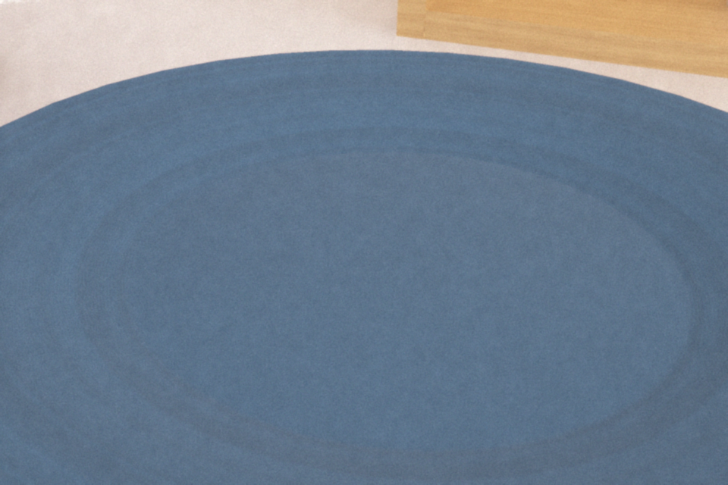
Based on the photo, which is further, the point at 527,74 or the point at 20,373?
the point at 527,74

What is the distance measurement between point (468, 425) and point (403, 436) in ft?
0.043

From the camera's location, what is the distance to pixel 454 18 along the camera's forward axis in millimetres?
398

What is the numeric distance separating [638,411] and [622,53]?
244mm

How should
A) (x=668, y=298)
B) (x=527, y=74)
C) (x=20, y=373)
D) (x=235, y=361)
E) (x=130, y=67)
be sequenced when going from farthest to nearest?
(x=130, y=67), (x=527, y=74), (x=668, y=298), (x=235, y=361), (x=20, y=373)

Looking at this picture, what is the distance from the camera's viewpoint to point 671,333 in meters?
0.198

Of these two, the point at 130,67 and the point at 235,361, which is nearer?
the point at 235,361

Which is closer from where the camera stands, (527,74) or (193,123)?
(193,123)

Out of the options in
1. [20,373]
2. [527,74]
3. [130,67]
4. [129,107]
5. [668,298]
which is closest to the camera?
[20,373]

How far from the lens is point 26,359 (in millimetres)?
169

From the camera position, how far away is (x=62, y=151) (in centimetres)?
24.7

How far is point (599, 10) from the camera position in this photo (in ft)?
1.344

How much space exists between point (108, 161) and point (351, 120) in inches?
3.24

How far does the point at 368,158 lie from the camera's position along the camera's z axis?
27.8cm

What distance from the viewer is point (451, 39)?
403mm

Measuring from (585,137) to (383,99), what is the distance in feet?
0.227

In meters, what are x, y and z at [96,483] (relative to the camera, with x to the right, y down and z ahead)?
(-0.041, 0.037, 0.135)

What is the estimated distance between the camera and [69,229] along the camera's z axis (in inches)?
8.71

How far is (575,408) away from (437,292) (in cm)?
4.9

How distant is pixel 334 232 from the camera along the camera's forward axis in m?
0.235

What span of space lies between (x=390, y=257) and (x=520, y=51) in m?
0.203

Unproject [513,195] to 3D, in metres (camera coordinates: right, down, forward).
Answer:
(0.044, -0.014, 0.258)

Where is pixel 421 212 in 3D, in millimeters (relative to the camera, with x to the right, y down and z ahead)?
(16, -8, 247)
